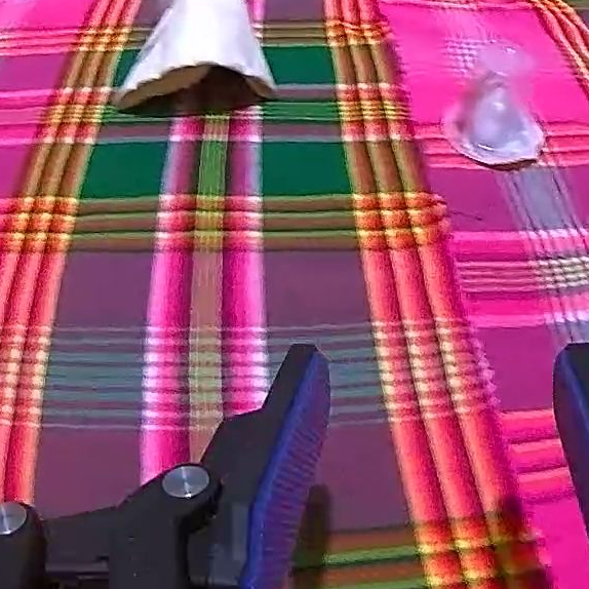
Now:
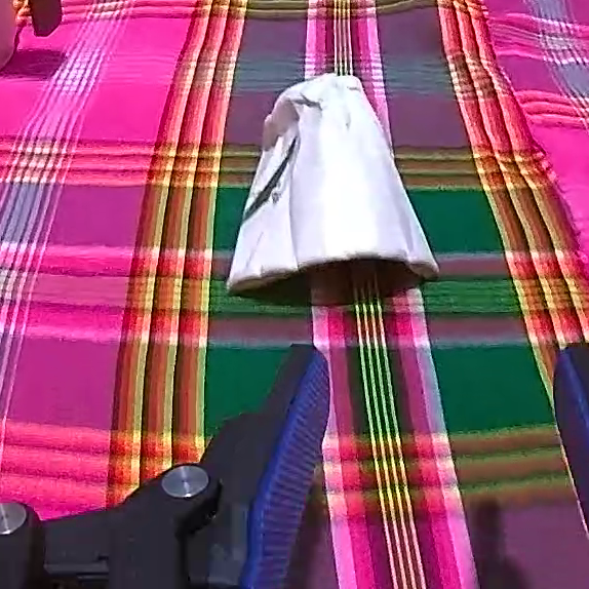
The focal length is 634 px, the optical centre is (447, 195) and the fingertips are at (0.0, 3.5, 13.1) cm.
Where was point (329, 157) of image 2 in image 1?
[193, 7]
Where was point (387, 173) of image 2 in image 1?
[239, 21]
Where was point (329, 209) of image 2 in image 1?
[186, 36]
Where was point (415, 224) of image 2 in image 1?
[258, 53]
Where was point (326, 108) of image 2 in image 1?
out of view
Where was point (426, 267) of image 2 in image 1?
[263, 84]
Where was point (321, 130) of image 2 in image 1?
out of view
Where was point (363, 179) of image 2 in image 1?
[216, 19]
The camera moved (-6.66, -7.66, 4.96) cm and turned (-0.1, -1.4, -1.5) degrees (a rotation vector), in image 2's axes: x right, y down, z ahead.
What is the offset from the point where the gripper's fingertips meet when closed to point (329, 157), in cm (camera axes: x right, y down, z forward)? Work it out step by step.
In image 1: (193, 7)
Lens distortion: too large to triangulate
Estimated depth ≈ 21.4 cm
Right of the camera = (x − centre x) × depth ÷ focal length = (329 − 447) × 21.4 ÷ 634 = -4.0 cm
Down from the camera = (y − centre y) × depth ÷ focal length = (157 − 195) × 21.4 ÷ 634 = -1.3 cm
From the fingertips = (right, down, depth) − fingertips = (-4.0, -1.3, 21.4) − (0.0, 3.5, 13.1) = (-4.0, -4.8, 8.3) cm
Is that point where the fingertips would close? no
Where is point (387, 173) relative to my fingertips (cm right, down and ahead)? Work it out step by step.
In image 1: (239, 21)
Lens distortion: too large to triangulate
Estimated depth ≈ 22.5 cm
Right of the camera = (x − centre x) × depth ÷ focal length = (387 − 447) × 22.5 ÷ 634 = -2.1 cm
Down from the camera = (y − centre y) × depth ÷ focal length = (173 − 195) × 22.5 ÷ 634 = -0.8 cm
From the fingertips = (right, down, depth) − fingertips = (-2.1, -0.8, 22.5) − (0.0, 3.5, 13.1) = (-2.1, -4.3, 9.4) cm
Is that point where the fingertips would close? no
